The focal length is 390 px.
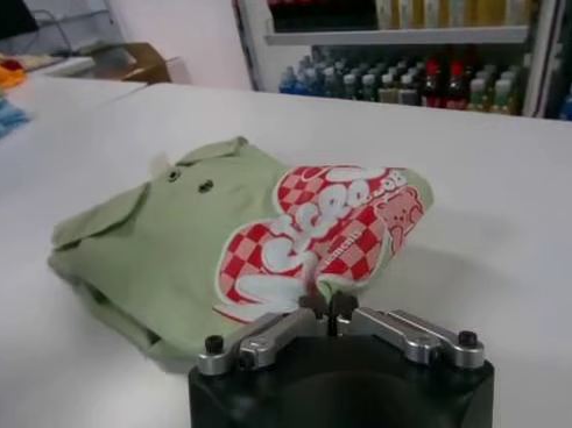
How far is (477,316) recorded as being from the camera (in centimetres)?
22.6

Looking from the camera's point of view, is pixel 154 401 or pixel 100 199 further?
pixel 100 199

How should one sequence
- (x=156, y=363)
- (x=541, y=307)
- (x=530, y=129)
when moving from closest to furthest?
(x=541, y=307), (x=156, y=363), (x=530, y=129)

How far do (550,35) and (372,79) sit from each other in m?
0.545

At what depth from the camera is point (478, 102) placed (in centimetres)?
109.4

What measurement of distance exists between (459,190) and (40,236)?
421 mm

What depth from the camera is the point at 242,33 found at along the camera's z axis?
139.2 centimetres

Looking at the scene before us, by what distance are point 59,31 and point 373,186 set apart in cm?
317.6

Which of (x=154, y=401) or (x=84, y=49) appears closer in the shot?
(x=154, y=401)

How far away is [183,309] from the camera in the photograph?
270 millimetres

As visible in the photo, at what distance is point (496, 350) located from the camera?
8.12 inches

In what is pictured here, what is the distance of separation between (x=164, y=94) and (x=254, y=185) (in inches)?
19.63

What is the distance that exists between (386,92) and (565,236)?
1.083m

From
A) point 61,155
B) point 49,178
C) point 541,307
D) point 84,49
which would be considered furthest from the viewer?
point 84,49

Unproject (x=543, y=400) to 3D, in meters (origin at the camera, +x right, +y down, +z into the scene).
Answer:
(0.129, 0.093, 0.180)

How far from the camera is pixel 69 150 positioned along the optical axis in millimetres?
621

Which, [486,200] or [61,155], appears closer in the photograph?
[486,200]

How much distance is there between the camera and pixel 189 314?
272 millimetres

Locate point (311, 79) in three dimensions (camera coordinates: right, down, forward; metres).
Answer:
(0.095, -0.487, 1.398)

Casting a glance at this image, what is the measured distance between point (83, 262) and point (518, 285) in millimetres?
338

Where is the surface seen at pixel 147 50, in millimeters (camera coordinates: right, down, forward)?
(-967, -1150, 2807)

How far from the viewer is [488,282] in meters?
0.244

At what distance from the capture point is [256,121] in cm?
55.4
